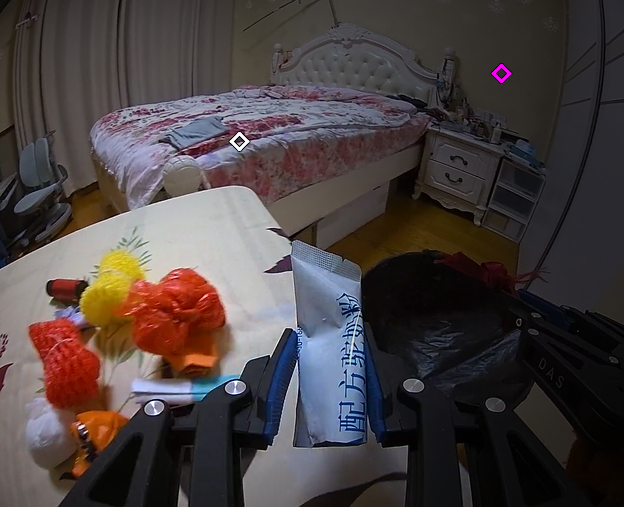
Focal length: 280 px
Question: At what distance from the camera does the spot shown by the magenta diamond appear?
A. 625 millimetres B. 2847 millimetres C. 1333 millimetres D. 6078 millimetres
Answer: C

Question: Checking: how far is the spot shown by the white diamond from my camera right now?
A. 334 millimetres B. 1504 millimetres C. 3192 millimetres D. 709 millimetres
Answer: D

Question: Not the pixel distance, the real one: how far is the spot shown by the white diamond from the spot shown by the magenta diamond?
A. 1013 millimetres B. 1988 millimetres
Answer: B

